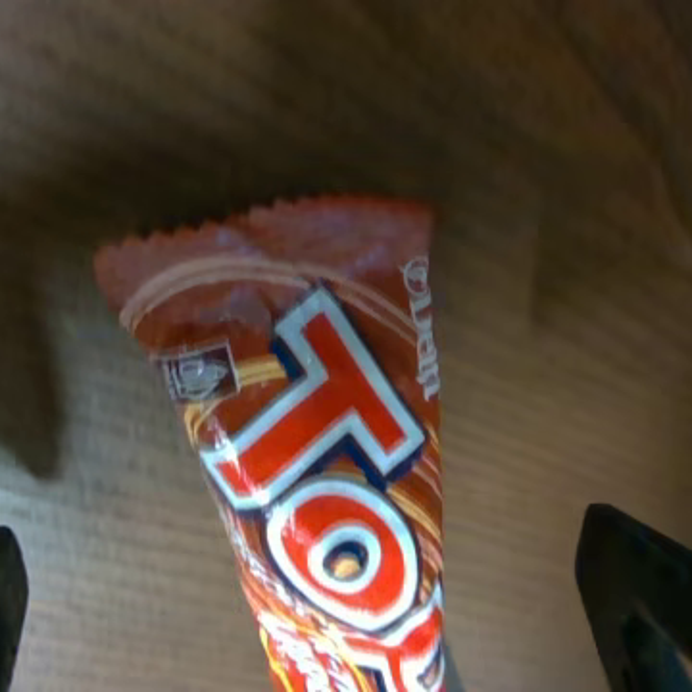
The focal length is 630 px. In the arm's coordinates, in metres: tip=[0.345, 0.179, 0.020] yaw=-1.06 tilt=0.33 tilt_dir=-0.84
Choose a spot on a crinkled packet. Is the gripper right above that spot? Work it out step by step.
Crinkled packet: pixel (273, 300)
Spot straight below the gripper: (273, 546)
Gap right in the picture ≈ 0.001 m
Gap up in the picture ≈ 0.039 m
Picture right, in the arm's axes = (cos(yaw), sin(yaw)) = (cos(-1.06), sin(-1.06)) = (0.489, -0.872)
Picture up, in the arm's axes = (-sin(yaw), cos(yaw)) = (0.872, 0.489)
Move = gap right × picture right + gap up × picture up = 0.001 × (0.489, -0.872) + 0.039 × (0.872, 0.489) = (0.034, 0.018) m
Target = tip + move = (0.345, 0.179) + (0.034, 0.018) = (0.379, 0.197) m
Length of the move = √(0.034² + 0.018²) = 0.038 m
Lined up (within 0.02 m)? 0.038 ≥ 0.02, so no
